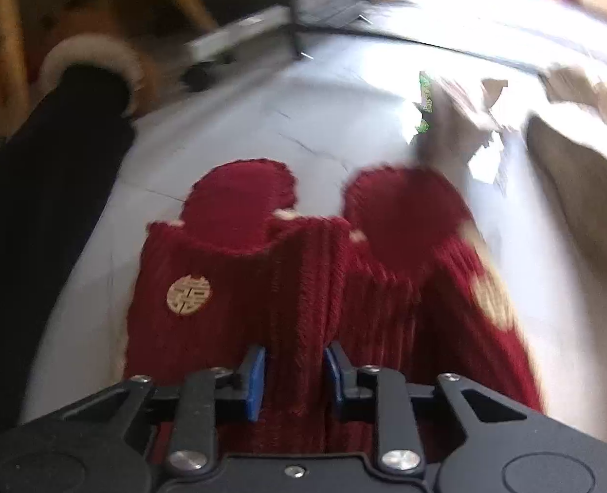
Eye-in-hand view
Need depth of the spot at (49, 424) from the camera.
55 mm
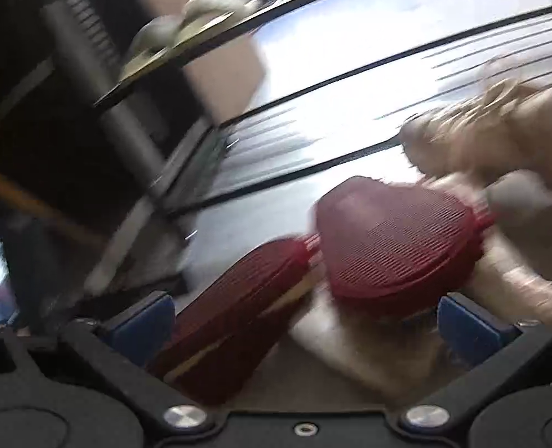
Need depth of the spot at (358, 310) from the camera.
254 mm
